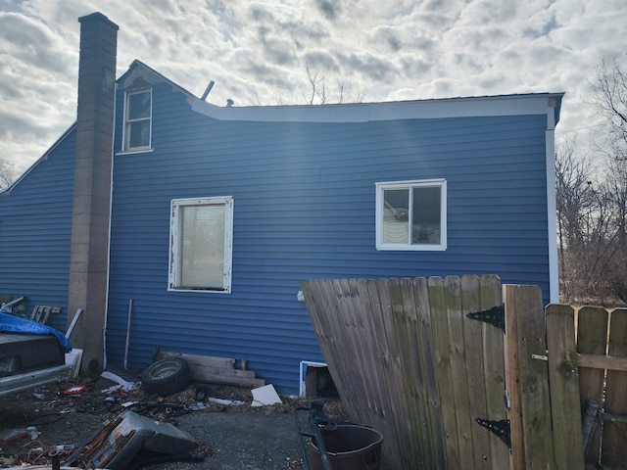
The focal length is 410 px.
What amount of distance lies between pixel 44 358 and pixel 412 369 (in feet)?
16.1

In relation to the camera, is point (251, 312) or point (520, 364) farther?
point (251, 312)

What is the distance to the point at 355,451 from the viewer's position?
8.66 ft

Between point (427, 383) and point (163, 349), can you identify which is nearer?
point (427, 383)

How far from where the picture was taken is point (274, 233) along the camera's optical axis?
673 centimetres

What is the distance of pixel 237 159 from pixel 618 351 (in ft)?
20.2

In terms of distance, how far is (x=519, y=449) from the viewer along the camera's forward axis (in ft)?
6.97

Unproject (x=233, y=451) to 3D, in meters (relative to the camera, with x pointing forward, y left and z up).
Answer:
(4.48, 0.88, -2.38)

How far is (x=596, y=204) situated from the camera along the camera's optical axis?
2153 centimetres

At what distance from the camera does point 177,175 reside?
24.7ft

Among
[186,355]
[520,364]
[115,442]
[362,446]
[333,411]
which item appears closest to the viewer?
[520,364]

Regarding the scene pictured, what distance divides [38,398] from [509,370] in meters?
7.03

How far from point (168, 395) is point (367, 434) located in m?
4.34

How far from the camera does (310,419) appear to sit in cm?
292

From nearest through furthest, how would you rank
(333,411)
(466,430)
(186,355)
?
1. (466,430)
2. (333,411)
3. (186,355)

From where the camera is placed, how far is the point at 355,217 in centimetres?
630

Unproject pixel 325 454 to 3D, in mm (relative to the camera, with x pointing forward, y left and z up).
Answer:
(2439, -73, -1316)

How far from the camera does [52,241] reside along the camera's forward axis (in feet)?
28.5

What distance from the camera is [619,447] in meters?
1.96

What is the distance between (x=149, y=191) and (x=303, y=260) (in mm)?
3433

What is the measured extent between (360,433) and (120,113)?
7.79 metres

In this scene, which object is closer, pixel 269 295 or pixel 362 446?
pixel 362 446

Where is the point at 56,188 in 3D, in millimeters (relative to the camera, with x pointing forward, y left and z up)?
(8750, 5519, 999)
